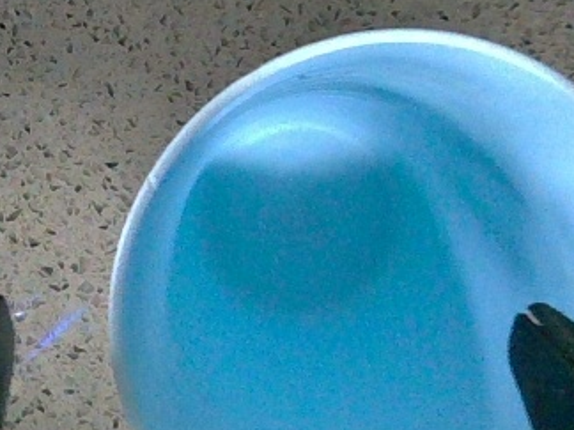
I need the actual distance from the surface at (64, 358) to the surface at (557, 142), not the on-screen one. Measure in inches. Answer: 4.9in
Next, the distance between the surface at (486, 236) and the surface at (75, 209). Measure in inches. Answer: 3.7in
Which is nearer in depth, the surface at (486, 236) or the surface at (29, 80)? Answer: the surface at (486, 236)
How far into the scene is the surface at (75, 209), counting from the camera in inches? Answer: 6.7in
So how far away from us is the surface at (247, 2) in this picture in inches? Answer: 6.7in
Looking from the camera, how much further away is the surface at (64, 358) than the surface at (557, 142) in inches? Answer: 2.5in
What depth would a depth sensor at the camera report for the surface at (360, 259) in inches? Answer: 7.0in
